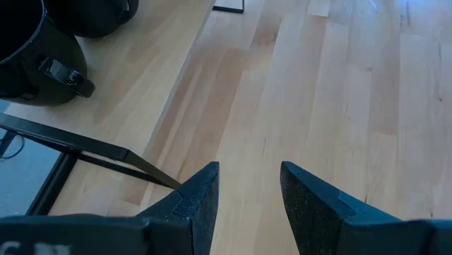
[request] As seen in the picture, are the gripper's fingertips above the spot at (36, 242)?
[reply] yes
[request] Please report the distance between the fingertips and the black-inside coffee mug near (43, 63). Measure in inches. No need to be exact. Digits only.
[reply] 9
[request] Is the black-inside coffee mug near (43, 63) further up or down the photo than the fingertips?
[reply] up
